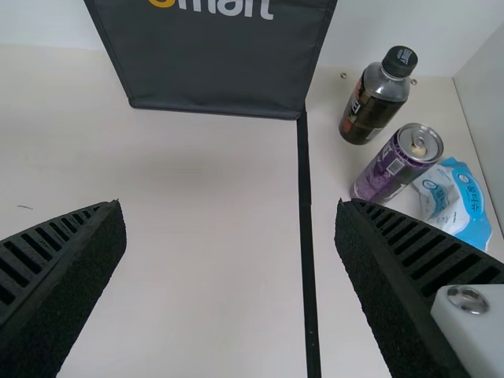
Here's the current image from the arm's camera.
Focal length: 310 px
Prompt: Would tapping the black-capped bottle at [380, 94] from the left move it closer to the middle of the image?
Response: No

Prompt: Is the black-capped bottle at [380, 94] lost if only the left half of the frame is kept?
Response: Yes

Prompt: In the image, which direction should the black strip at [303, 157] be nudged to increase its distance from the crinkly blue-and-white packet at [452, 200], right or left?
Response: Left

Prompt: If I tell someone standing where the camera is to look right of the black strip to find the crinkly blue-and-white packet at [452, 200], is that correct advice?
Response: Yes

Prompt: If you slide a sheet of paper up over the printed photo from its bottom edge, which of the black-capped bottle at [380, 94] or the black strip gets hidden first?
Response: The black strip

